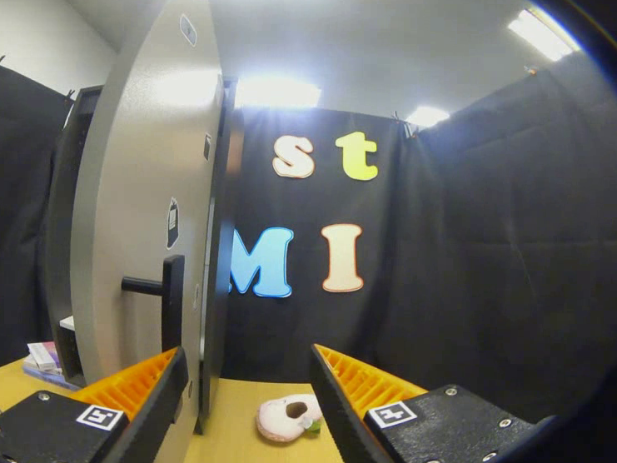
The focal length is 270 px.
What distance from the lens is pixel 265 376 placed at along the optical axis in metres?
0.83

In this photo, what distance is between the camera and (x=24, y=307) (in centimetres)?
52.3

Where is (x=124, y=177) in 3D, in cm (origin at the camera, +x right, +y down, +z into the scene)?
(-11.7, -4.1, 13.9)

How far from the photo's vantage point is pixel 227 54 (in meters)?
1.60

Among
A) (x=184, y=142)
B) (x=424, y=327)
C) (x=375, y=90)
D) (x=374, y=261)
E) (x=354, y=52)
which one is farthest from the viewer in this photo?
(x=375, y=90)

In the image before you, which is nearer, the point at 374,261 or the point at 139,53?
the point at 139,53

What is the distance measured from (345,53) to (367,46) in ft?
0.67

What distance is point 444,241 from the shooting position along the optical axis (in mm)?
852

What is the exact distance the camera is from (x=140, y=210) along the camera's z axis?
169 mm

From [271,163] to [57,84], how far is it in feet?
4.42

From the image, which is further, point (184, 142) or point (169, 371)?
point (184, 142)

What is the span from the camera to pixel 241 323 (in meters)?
0.85

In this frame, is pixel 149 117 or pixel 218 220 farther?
pixel 218 220

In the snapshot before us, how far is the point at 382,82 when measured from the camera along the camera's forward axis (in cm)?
191.0

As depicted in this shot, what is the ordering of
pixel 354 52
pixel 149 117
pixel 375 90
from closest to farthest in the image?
pixel 149 117 → pixel 354 52 → pixel 375 90

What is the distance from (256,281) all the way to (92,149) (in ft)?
2.72

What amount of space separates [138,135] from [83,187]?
0.07 meters

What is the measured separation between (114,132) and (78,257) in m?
0.09

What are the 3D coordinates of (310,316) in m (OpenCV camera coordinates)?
(0.020, 0.339, 0.910)

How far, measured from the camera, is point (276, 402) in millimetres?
554

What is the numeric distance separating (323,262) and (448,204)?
520 millimetres

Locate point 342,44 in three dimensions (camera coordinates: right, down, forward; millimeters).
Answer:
(369, -1567, 1537)

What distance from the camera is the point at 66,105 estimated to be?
69.8 centimetres
